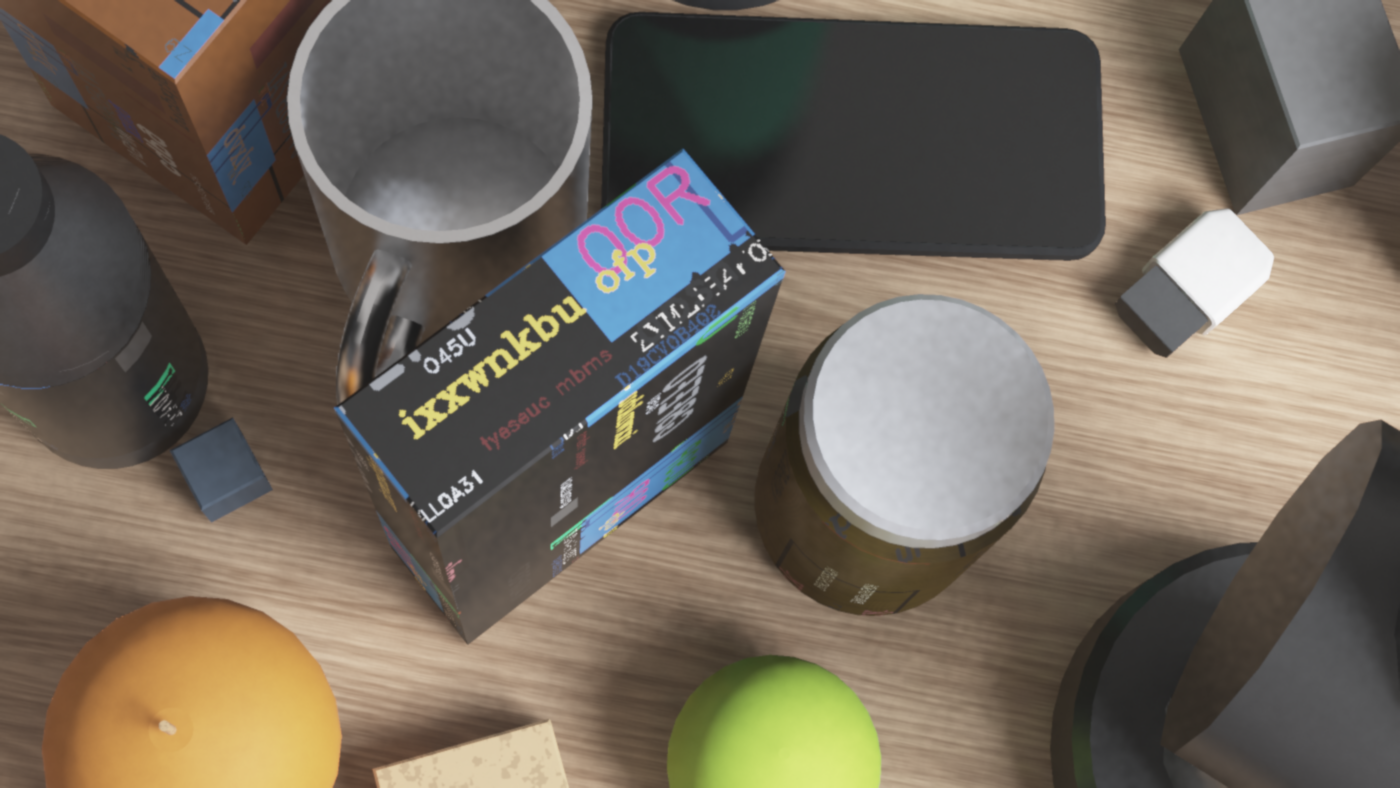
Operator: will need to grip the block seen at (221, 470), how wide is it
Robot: 1.9cm.
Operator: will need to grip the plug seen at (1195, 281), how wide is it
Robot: 2.7cm.
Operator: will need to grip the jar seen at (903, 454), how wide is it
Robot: 6.5cm.
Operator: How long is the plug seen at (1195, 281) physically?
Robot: 4.5cm.
